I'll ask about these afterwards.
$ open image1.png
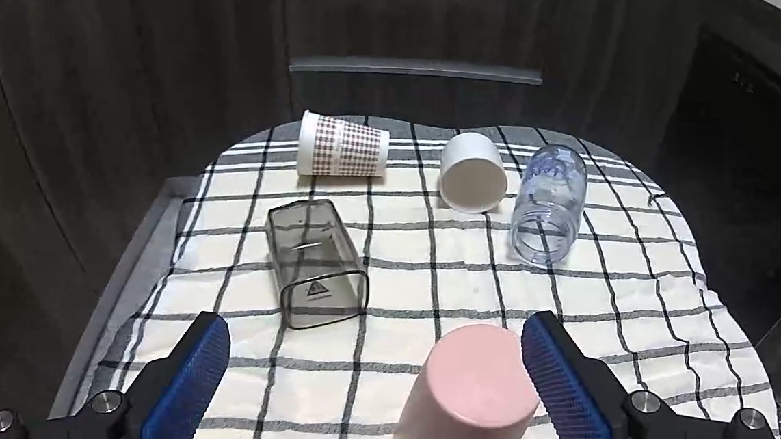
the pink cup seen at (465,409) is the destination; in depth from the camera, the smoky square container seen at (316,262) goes closer
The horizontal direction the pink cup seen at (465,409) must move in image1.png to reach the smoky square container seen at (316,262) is left.
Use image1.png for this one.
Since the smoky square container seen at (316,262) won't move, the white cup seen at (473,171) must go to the left in the image to meet it.
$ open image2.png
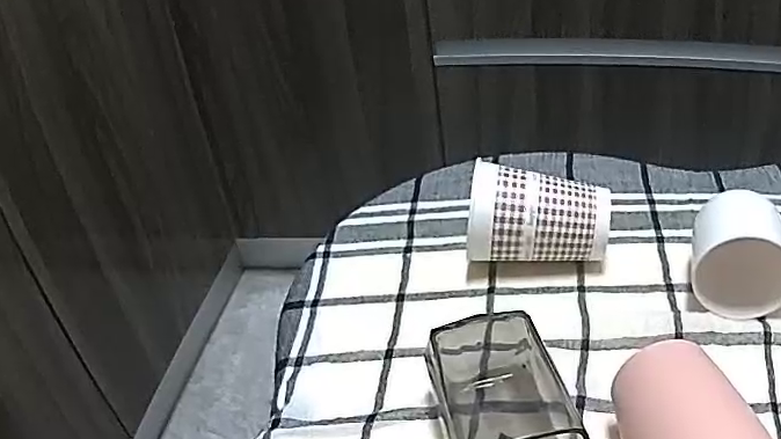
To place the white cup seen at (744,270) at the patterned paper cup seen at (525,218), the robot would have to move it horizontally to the left in the image.
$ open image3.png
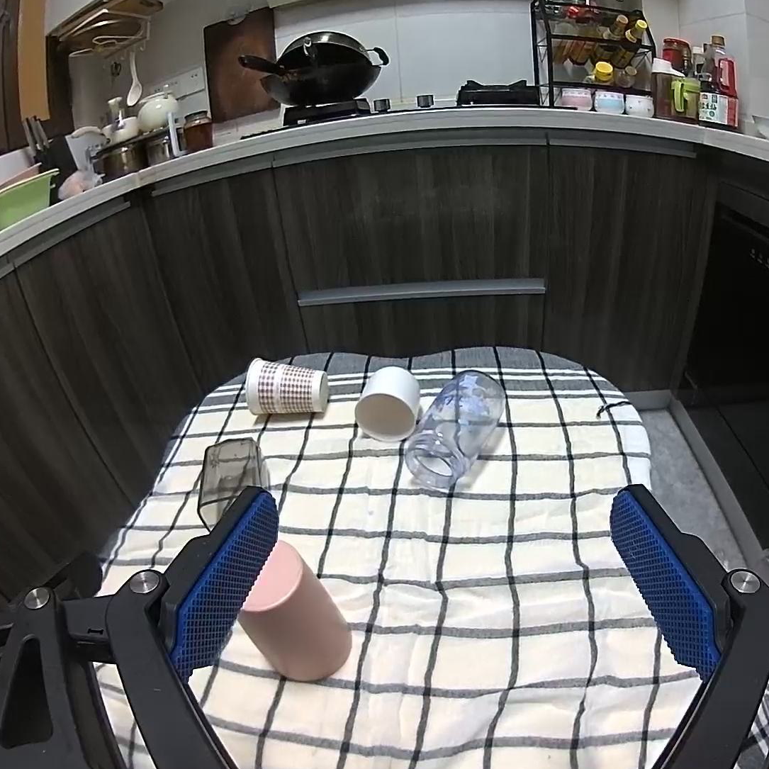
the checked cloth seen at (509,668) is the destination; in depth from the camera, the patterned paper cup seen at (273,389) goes closer
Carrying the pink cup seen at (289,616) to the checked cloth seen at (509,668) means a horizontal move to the right in the frame.
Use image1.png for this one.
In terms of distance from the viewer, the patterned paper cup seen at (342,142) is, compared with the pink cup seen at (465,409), farther.
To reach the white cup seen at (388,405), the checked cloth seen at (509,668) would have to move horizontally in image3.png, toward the left.
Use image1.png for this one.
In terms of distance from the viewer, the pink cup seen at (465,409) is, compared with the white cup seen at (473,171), closer.
